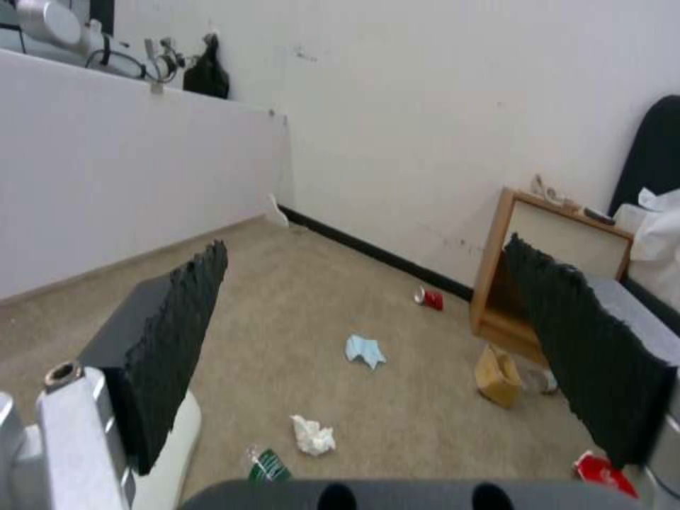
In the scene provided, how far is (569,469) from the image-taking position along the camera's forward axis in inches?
33.46

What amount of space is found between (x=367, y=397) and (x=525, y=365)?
0.699 meters

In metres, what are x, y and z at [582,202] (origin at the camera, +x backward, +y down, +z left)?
(-1.423, -0.163, -1.012)

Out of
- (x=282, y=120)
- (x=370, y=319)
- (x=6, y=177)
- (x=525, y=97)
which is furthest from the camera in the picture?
(x=282, y=120)

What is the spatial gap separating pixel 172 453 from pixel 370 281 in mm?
1029

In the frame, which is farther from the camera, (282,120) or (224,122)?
(282,120)

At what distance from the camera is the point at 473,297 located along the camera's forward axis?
151.4 centimetres

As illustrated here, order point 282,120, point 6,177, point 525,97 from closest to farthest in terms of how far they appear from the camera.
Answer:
point 6,177
point 525,97
point 282,120

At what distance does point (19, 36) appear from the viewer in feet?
3.396

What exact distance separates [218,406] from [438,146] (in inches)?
50.05

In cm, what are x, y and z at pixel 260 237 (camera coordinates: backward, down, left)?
(-153.6, -5.6, 35.9)

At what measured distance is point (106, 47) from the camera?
1.116 meters

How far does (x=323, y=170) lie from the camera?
1.761 m

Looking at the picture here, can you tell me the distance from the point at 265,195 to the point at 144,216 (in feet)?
2.367

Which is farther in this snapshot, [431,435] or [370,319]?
[370,319]

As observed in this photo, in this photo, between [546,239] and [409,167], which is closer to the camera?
[546,239]

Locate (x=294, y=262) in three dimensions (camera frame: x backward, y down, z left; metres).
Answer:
(-1.426, 0.025, 0.192)

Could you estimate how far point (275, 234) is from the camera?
5.330 feet

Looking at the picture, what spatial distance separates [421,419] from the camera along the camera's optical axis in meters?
0.856

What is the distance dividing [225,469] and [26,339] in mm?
489

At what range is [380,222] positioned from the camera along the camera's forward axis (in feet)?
5.583

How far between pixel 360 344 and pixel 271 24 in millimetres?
1372

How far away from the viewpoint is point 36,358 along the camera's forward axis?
2.232 ft
